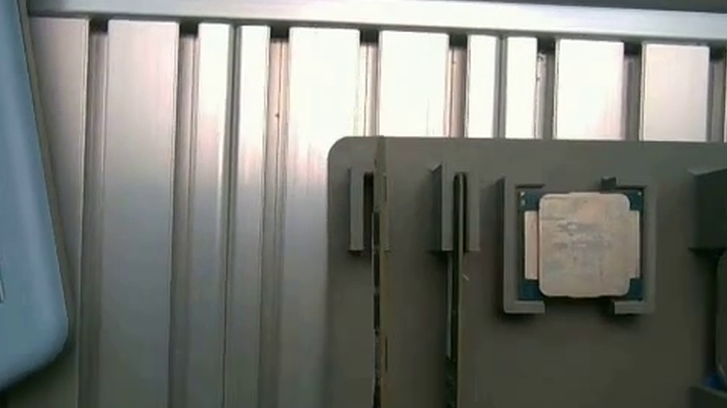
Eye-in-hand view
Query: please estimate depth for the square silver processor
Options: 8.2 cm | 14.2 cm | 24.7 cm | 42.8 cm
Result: 24.7 cm
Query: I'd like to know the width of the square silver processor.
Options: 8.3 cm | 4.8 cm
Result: 4.8 cm
